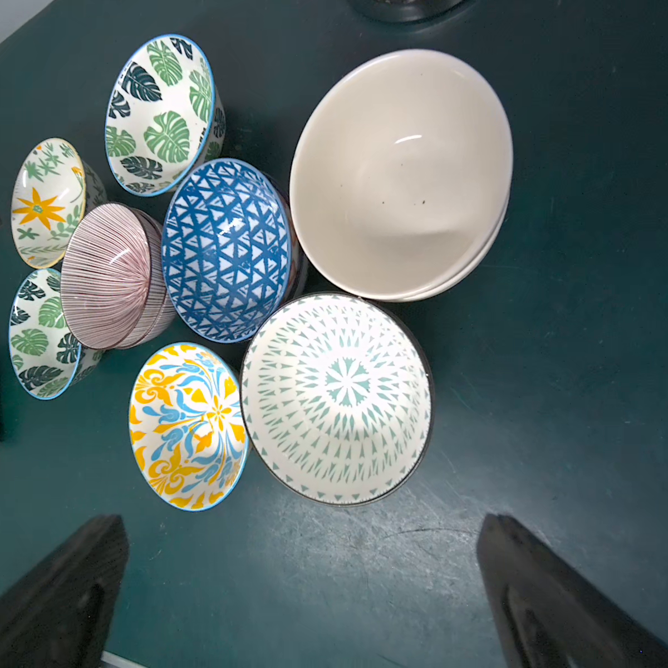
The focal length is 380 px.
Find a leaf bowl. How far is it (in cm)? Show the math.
Position in the image: (57, 191)
Opposite edges: (15, 245), (81, 159)
Apparent size = sqrt((81 - 15)^2 + (245 - 159)^2) = 108 px
Physical size ≈ 11.3 cm
Distance = focal length * physical size / apparent size = 380 * 11.3 / 108 = 39.8 cm
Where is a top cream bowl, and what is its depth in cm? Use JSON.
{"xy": [402, 158], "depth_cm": 24.0}
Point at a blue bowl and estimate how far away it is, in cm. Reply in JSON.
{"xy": [228, 242], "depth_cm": 31.3}
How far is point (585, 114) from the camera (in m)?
0.23
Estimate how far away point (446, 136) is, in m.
0.22
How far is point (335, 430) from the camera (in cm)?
26.5
